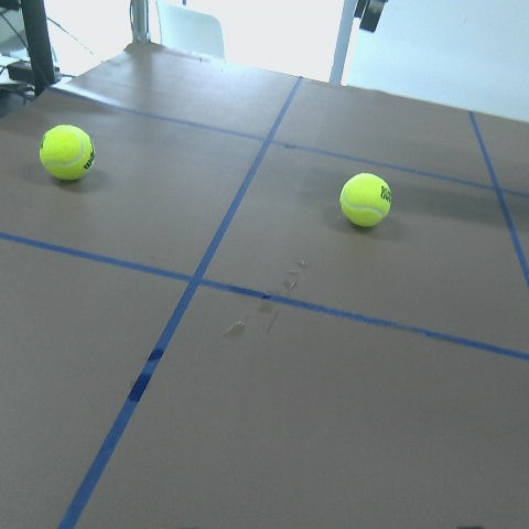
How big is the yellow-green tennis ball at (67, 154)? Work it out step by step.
Actual span ≈ 7.0 cm
Edges: (67, 125), (67, 180)
Span in pixels = 180 − 125 = 55 px
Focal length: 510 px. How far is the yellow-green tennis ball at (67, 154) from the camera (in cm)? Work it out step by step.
Depth = focal length × actual span ÷ span in pixels = 510 × 7.0 ÷ 55 = 64.9 cm
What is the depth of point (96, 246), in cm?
58.2
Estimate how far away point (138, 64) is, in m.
1.09
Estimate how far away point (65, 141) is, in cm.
64.9
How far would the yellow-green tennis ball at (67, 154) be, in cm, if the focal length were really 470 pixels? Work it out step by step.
Depth = focal length × actual span ÷ span in pixels = 470 × 7.0 ÷ 55 = 59.8 cm
